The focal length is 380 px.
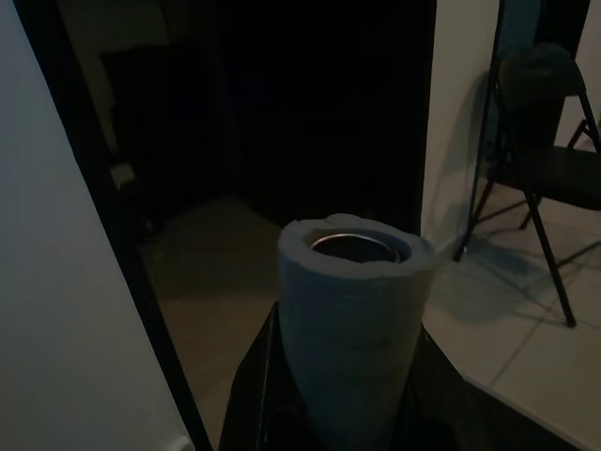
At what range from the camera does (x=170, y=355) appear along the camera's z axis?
646 millimetres

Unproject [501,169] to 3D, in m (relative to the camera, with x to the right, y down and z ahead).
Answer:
(0.568, -0.145, 1.055)

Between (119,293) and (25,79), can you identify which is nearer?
(25,79)

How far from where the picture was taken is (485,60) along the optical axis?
103.4 cm

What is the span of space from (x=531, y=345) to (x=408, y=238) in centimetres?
108.3

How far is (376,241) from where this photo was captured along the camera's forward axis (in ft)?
0.25

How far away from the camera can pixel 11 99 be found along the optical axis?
0.40 meters

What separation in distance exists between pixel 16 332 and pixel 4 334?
12 millimetres

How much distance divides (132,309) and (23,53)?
36.2 cm

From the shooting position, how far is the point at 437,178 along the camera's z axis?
107.0 cm

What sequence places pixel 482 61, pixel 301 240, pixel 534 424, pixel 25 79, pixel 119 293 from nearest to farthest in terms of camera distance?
pixel 301 240, pixel 25 79, pixel 119 293, pixel 534 424, pixel 482 61

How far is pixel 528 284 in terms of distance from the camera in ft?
3.75

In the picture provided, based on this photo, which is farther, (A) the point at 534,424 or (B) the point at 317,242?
(A) the point at 534,424

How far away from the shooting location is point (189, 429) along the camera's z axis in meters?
0.73

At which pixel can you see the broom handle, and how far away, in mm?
[352, 318], 57 mm

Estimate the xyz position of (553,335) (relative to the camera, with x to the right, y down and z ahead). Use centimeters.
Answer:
(65.4, 29.6, 96.4)

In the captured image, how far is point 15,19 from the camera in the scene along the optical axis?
0.38 m

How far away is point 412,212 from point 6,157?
3.000ft
